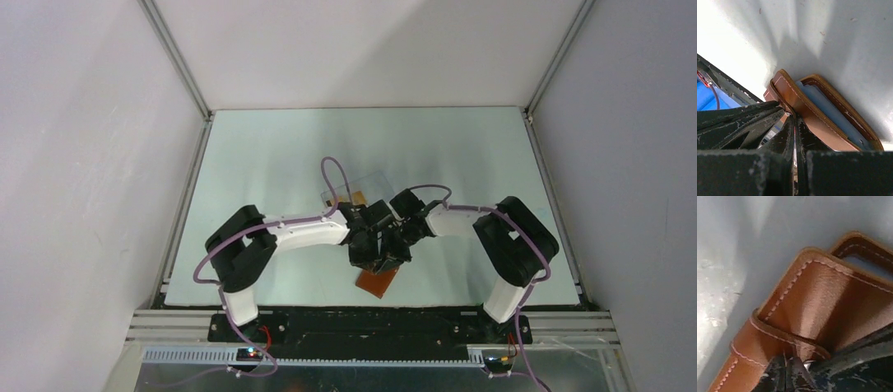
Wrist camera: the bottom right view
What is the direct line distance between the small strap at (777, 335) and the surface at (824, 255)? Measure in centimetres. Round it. 3
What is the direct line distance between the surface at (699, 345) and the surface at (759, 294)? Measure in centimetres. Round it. 3
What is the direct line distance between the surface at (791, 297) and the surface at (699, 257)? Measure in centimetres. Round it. 3
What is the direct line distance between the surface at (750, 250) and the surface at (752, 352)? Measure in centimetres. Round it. 4
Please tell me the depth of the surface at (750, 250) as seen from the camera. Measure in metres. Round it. 0.13
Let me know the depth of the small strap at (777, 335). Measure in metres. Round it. 0.14
